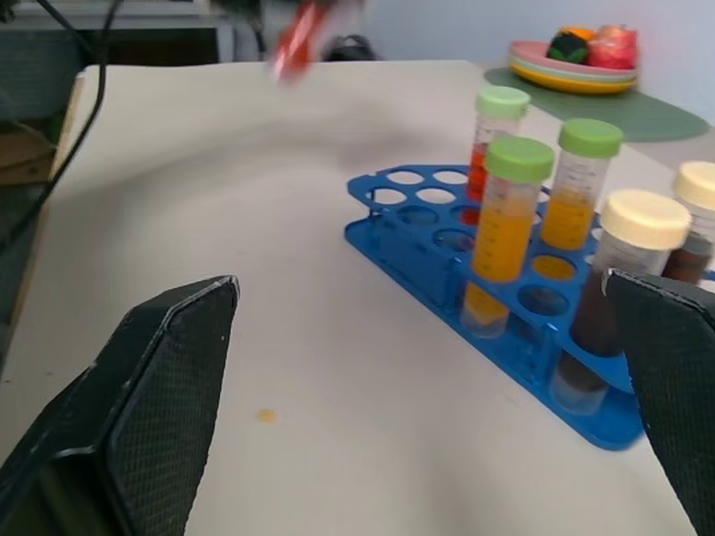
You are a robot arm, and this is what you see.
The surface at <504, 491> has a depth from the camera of 9 in.
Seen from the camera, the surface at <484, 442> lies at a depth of 10 in.
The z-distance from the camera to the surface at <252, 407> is 10 in.
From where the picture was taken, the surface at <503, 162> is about 10 in away.
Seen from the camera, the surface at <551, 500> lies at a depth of 9 in.
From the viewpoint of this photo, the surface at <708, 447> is 3 in away.
